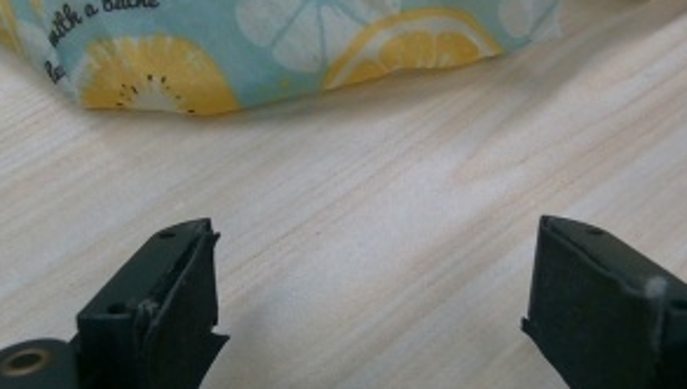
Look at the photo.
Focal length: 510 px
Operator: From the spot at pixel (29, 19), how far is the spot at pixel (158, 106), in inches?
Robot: 1.6 inches
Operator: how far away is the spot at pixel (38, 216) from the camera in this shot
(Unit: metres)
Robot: 0.129 metres
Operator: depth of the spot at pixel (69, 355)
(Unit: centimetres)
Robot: 6.2 centimetres
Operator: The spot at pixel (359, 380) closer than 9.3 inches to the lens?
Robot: Yes
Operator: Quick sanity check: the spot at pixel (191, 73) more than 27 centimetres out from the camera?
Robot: No
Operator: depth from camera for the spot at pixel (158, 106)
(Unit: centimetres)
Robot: 13.7 centimetres
